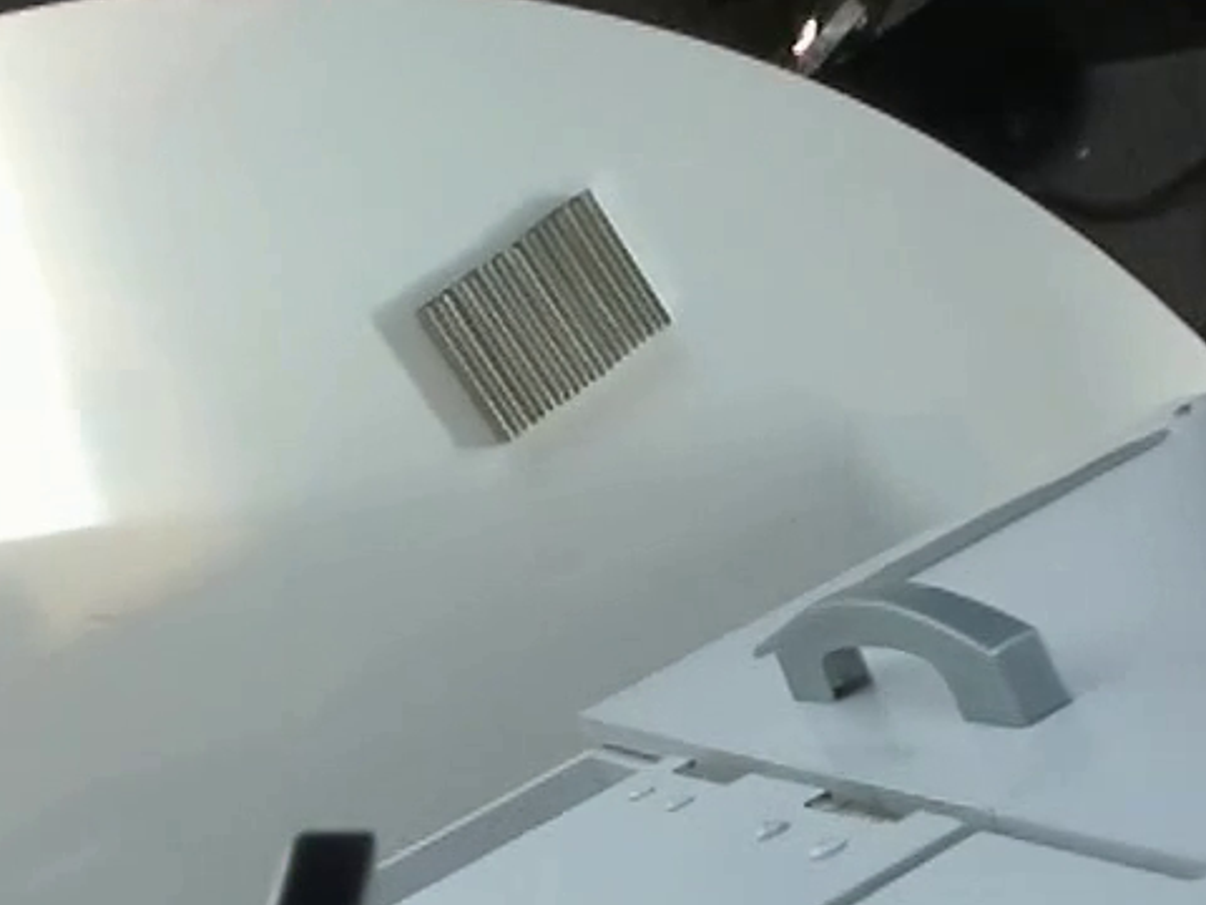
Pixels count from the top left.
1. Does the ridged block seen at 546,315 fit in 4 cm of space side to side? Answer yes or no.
No
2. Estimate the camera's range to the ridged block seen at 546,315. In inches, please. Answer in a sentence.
Along the camera's viewing axis, the ridged block seen at 546,315 is 26.9 in out.
